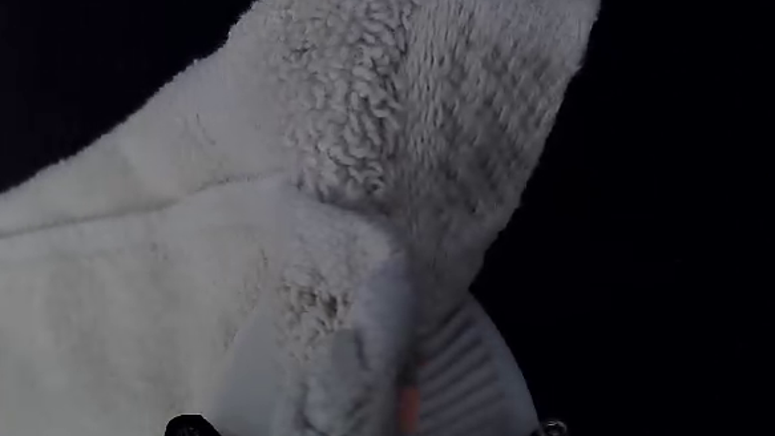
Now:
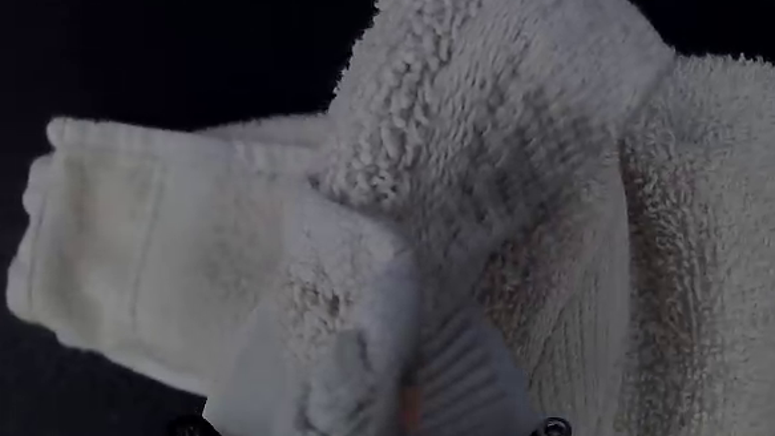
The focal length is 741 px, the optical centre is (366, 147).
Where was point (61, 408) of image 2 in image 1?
out of view
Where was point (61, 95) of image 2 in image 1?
out of view
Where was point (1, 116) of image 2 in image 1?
out of view
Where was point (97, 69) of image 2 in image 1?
out of view
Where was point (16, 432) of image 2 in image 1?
out of view
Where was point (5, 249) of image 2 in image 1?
out of view
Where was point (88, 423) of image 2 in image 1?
out of view
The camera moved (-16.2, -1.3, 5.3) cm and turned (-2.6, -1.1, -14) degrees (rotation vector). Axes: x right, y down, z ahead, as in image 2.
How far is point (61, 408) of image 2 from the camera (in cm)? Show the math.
In image 1: out of view, so can't triangulate
Depth by eye ≈ 30.6 cm
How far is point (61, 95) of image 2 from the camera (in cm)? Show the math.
In image 1: out of view, so can't triangulate
Depth by eye ≈ 32.7 cm
